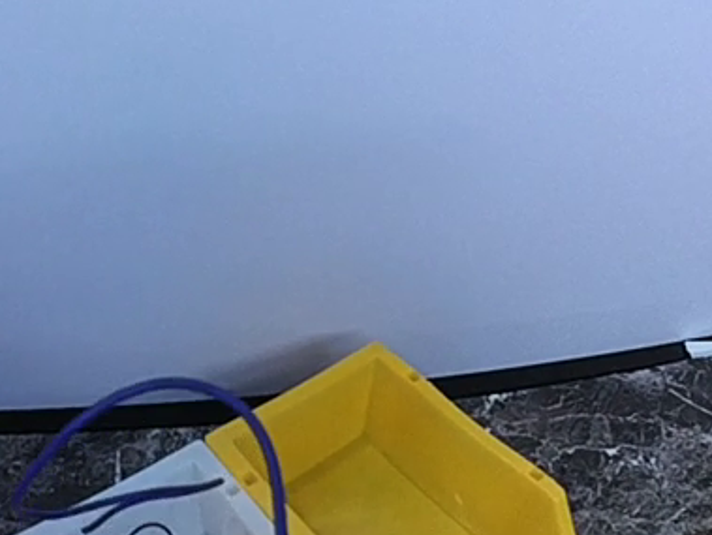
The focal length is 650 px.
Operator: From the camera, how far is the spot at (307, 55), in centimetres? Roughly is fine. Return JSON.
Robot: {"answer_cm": 31}
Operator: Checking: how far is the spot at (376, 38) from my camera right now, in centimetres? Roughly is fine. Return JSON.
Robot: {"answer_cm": 31}
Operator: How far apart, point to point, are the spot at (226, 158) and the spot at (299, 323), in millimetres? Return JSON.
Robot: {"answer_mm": 132}
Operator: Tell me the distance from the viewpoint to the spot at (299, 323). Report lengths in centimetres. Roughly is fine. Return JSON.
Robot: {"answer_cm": 42}
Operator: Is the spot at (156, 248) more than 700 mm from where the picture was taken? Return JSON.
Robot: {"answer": false}
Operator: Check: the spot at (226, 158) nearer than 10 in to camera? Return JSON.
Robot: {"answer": false}
